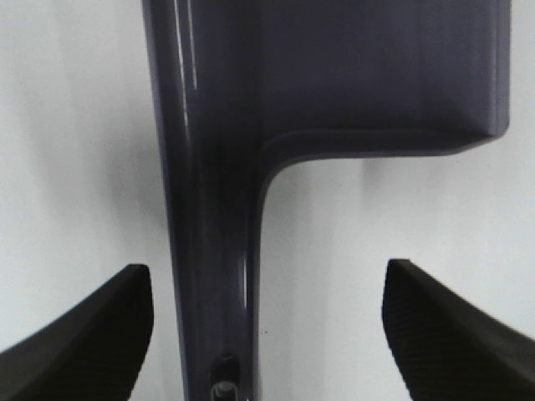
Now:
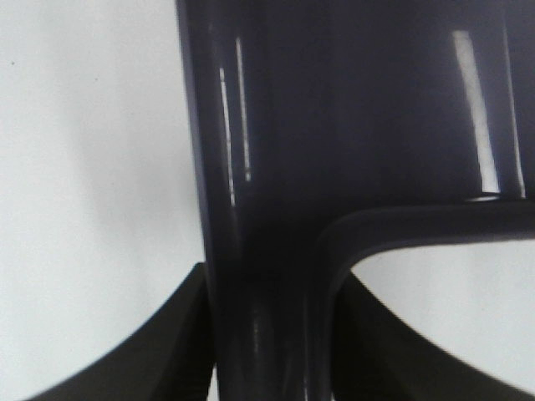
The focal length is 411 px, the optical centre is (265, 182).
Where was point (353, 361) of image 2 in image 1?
on the gripper
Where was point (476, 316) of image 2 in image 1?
[428, 249]
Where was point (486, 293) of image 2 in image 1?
[440, 226]
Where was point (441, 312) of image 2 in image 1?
[393, 245]
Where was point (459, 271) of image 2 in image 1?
[415, 202]
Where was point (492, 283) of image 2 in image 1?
[447, 216]
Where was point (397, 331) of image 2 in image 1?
on the gripper
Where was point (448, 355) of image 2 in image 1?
on the gripper
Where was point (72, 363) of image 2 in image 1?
out of view
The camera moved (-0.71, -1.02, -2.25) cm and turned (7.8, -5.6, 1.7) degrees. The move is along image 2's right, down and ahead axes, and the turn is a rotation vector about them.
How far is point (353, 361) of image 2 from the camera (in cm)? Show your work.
Same point in image 1: it moves with the camera, so can't triangulate
Depth ≈ 9.4 cm
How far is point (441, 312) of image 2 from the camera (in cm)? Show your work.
Same point in image 1: (393, 245)
Lens distortion: small
Without the rotation = (393, 245) rotated by (-7.8, 5.6, -1.7) degrees = (446, 303)
Disparity in y = 303 - 312 = -9 px, too small to triangulate
Depth ≈ 18.9 cm
